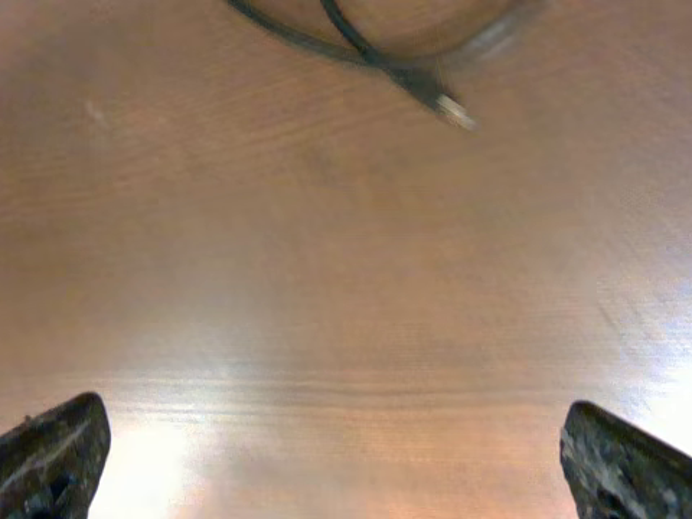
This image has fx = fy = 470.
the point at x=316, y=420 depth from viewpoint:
31.4 cm
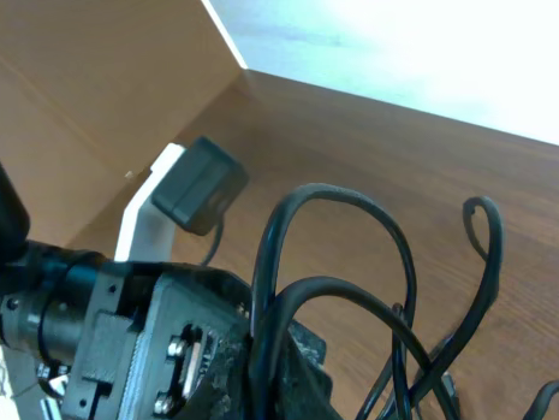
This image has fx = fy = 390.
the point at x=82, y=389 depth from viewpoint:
14.7 cm
